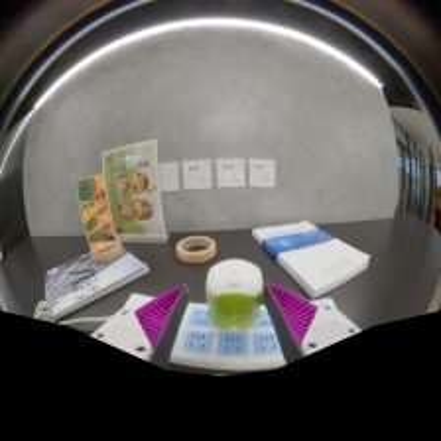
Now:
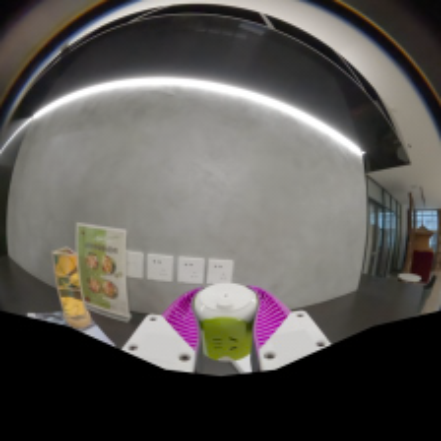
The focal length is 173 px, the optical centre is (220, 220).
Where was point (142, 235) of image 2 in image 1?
[175, 144]
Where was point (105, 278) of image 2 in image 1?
[137, 198]
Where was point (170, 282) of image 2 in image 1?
[209, 189]
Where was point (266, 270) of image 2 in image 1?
[309, 174]
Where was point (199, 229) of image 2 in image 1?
[235, 130]
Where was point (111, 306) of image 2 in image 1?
[145, 229]
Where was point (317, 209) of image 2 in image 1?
[349, 120]
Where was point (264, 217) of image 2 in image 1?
[299, 119]
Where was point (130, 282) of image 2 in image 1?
[166, 198]
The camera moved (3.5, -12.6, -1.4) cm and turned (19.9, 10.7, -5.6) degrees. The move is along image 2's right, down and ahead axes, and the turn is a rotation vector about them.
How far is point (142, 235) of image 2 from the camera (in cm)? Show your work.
In image 1: (175, 144)
Lens distortion: too large to triangulate
Estimated depth ≈ 52.2 cm
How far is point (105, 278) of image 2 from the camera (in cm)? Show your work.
In image 1: (137, 198)
Lens distortion: too large to triangulate
Estimated depth ≈ 43.8 cm
